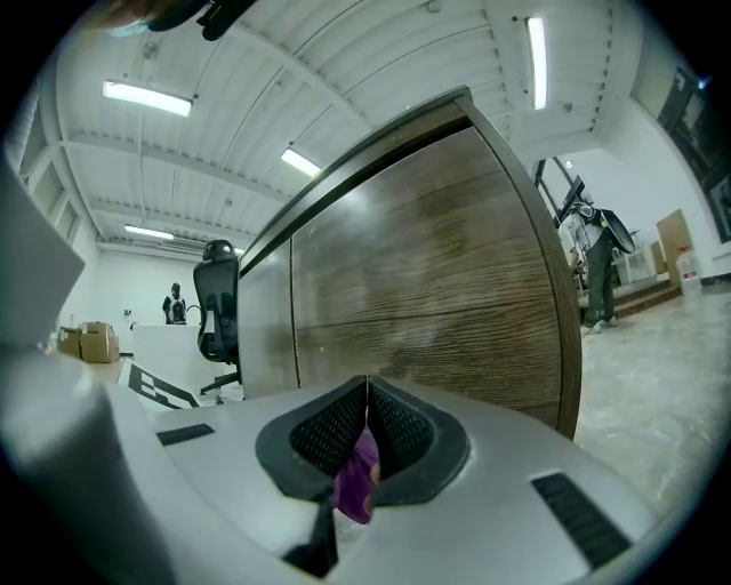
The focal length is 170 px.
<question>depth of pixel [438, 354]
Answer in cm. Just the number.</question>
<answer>15.7</answer>
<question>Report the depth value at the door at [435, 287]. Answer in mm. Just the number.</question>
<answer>165</answer>
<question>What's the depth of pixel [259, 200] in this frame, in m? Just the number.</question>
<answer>2.748</answer>
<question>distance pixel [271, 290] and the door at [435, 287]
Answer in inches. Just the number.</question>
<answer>14.3</answer>
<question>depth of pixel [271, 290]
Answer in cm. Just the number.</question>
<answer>37.8</answer>
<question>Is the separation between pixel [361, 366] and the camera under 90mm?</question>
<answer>No</answer>
